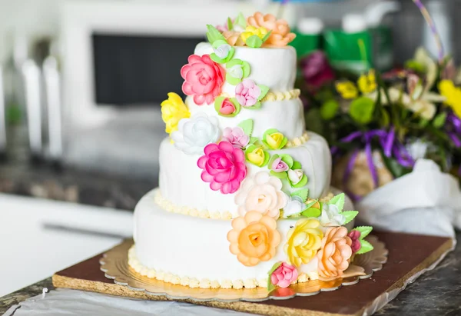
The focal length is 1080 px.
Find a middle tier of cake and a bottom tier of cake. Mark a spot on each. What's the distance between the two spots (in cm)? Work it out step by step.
Middle tier of cake: pixel (213, 201), depth ≈ 146.2 cm
Bottom tier of cake: pixel (199, 250), depth ≈ 145.8 cm
Difference across the image ≈ 6.8 cm
Depth difference = 146.2 - 145.8 = 0.4 cm
Total distance = √(difference across the image² + depth difference²) = √(6.8² + 0.4²) = 6.8 cm
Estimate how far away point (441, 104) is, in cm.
184.9
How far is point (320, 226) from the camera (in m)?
1.48
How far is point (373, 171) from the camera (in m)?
1.81
